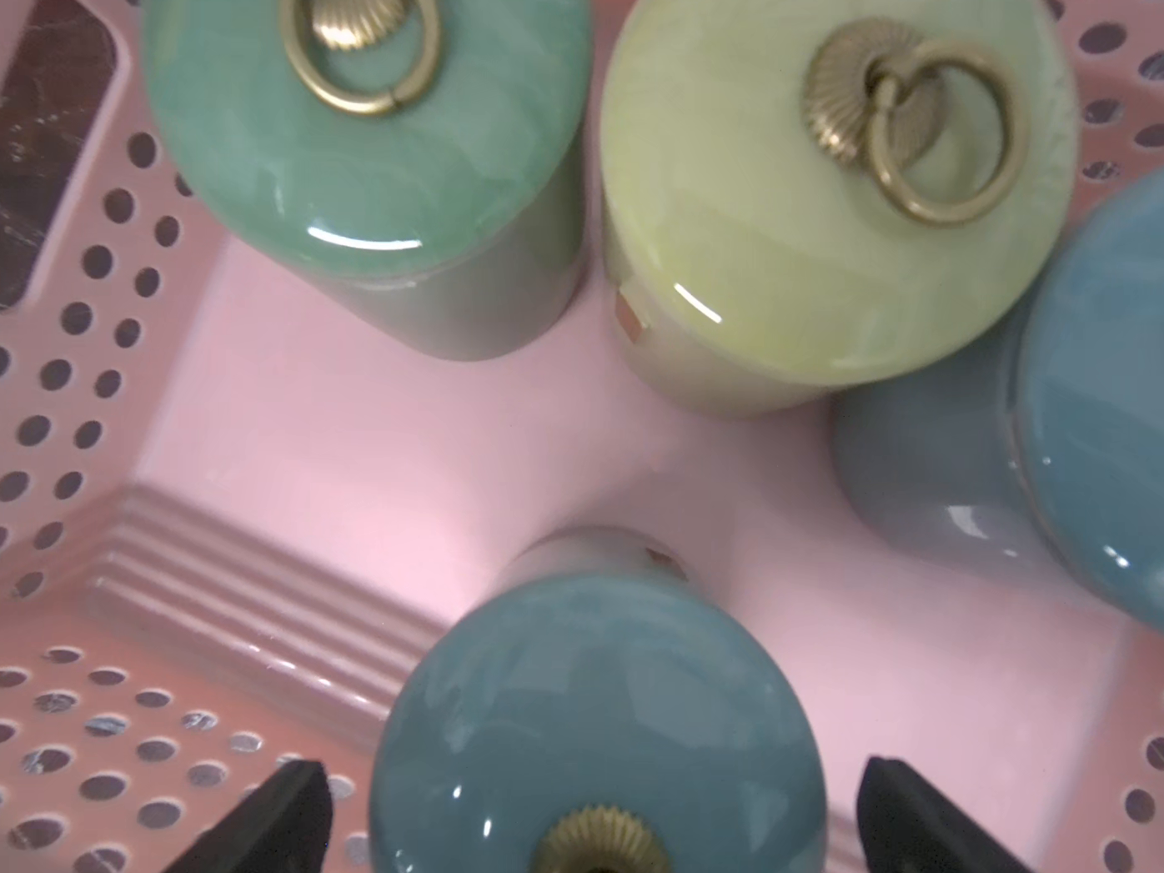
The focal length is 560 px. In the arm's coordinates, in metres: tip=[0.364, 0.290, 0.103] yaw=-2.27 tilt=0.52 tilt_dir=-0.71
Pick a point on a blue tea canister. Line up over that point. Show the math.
Blue tea canister: at (1151, 449)
Spot straight below the gripper: (593, 788)
Error right in the picture ≈ 0.086 m
Error up in the picture ≈ 0.054 m
Picture right, in the arm's axes = (cos(yaw), sin(yaw)) = (cos(-2.27), sin(-2.27)) = (-0.644, -0.765)
Picture up, in the arm's axes = (-sin(yaw), cos(yaw)) = (0.765, -0.644)
Move = error right × picture right + error up × picture up = 0.086 × (-0.644, -0.765) + 0.054 × (0.765, -0.644) = (-0.014, -0.101) m
New position = tip + move = (0.364, 0.290) + (-0.014, -0.101) = (0.350, 0.189) m
Distance to move = √((-0.014)² + (-0.101)²) = 0.102 m
Lined up already (within 0.02 m)? 0.102 ≥ 0.02, so no
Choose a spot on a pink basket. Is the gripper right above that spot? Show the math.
Pink basket: at (107, 612)
Spot straight below the gripper: (593, 788)
Error right in the picture ≈ -0.159 m
Error up in the picture ≈ 0.010 m
Picture right, in the arm's axes = (cos(yaw), sin(yaw)) = (cos(-2.27), sin(-2.27)) = (-0.644, -0.765)
Picture up, in the arm's axes = (-sin(yaw), cos(yaw)) = (0.765, -0.644)
Move = error right × picture right + error up × picture up = -0.159 × (-0.644, -0.765) + 0.010 × (0.765, -0.644) = (0.110, 0.115) m
New position = tip + move = (0.364, 0.290) + (0.110, 0.115) = (0.474, 0.405) m
Distance to move = √(0.110² + 0.115²) = 0.159 m
Lined up (within 0.02 m)? 0.159 ≥ 0.02, so no
